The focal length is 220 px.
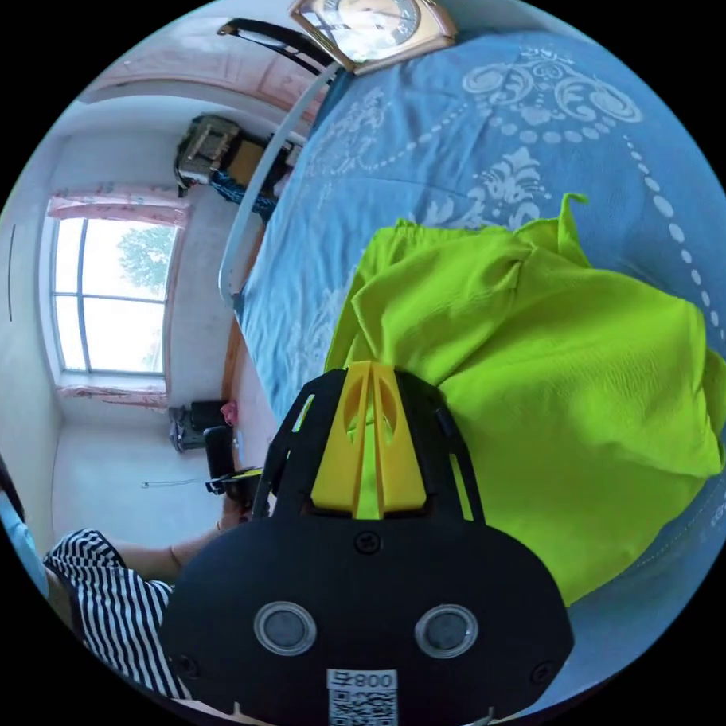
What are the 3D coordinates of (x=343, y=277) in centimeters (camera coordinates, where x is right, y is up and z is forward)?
(-2.8, 11.9, 29.8)

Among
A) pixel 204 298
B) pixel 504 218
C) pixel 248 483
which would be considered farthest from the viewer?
pixel 204 298

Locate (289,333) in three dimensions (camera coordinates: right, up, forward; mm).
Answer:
(-139, 55, 406)

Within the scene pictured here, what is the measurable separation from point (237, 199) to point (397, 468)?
8.580ft

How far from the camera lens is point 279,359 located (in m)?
0.426

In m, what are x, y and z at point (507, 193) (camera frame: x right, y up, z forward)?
(0.128, 0.154, 0.141)

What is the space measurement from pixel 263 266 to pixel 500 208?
1.980 ft

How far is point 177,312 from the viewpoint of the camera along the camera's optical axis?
2.263 metres

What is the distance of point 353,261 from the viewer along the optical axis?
0.286 m

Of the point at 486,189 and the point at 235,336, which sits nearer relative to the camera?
the point at 486,189

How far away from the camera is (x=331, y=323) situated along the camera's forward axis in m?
0.311

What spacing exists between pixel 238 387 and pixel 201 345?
32.34 inches

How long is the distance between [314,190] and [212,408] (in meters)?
3.785

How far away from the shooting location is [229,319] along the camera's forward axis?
2762 mm

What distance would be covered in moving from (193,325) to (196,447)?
2021 millimetres

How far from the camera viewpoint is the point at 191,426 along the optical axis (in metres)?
2.914

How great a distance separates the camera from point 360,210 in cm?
28.4

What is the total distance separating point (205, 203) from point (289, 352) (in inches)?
106.72

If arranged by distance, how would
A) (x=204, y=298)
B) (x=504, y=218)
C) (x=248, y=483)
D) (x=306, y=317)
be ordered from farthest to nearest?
(x=204, y=298)
(x=306, y=317)
(x=248, y=483)
(x=504, y=218)

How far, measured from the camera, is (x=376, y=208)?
0.260 metres

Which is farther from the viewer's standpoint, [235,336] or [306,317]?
[235,336]

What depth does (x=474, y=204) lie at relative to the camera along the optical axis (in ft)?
0.540

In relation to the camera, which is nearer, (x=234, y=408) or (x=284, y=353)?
(x=284, y=353)
